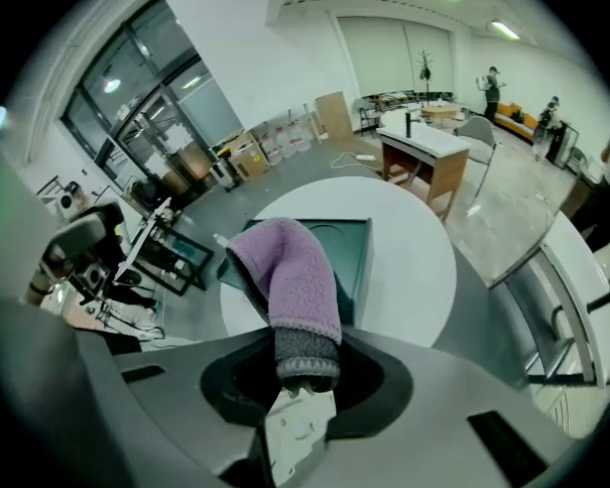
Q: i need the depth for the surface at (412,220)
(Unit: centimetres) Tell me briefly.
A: It's roughly 25.9 cm from the lens.
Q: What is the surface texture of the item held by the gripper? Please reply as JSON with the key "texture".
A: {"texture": "fuzzy"}
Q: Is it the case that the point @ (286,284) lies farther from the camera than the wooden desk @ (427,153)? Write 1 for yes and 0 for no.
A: 0
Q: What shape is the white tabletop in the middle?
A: Round
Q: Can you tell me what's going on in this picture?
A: A gripper holds a fuzzy two-tone piece of fabric above a table in a large room with desks, chairs and a few people in the background.
